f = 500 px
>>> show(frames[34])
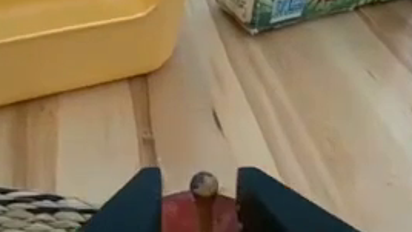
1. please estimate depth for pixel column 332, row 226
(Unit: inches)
about 3.1 in
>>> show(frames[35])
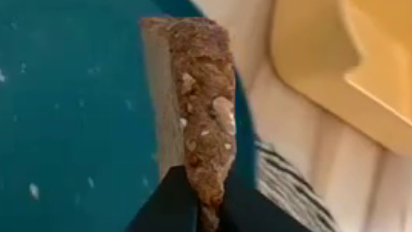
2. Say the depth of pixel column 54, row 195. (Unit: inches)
about 9.1 in
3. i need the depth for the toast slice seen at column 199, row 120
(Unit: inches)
about 3.7 in
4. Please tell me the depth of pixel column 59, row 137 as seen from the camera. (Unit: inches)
about 9.4 in
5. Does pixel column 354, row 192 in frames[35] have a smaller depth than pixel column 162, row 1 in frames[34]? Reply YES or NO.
NO
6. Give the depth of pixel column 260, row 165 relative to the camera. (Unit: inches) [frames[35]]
about 12.7 in
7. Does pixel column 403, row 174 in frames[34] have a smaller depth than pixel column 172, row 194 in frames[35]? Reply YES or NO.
NO
